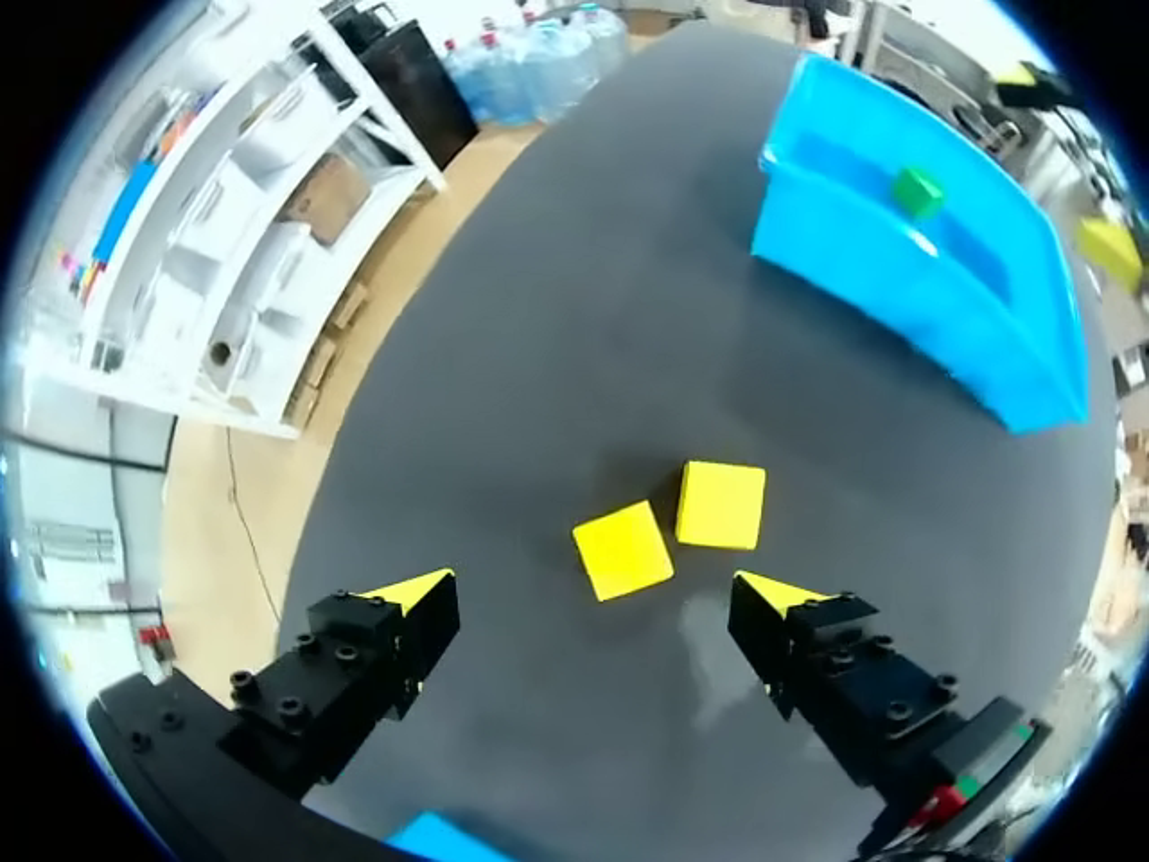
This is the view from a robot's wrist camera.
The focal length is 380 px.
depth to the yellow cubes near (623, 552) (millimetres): 136
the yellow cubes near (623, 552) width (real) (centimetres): 3.2
